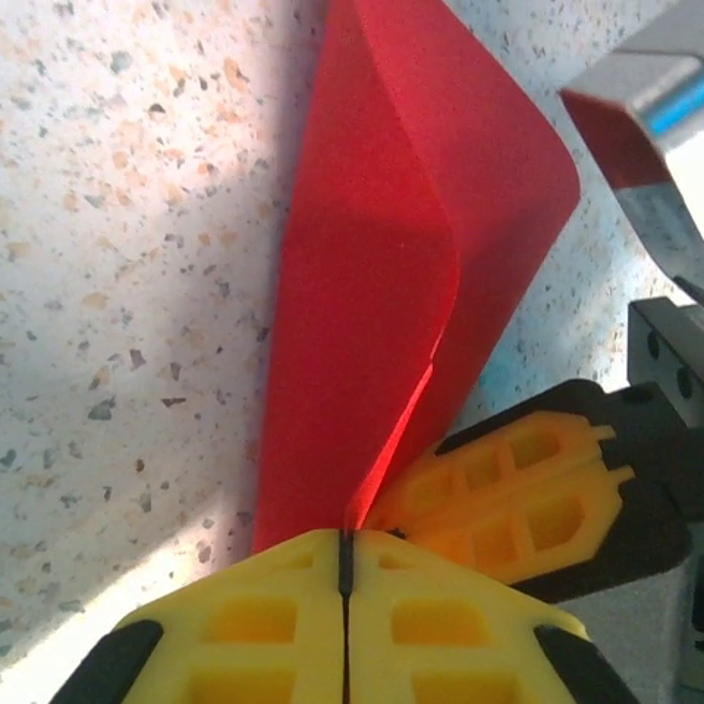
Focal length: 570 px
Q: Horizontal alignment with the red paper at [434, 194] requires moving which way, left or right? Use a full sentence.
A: The lateral correction needed for the red paper at [434, 194] is to the right.
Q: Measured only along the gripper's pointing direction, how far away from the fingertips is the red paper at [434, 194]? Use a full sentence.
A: The fingertips would draw even with the red paper at [434, 194] after a forward move of 4.4 cm.
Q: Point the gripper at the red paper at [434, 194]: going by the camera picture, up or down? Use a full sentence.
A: In image space, the end effector points at the red paper at [434, 194] after moving up.
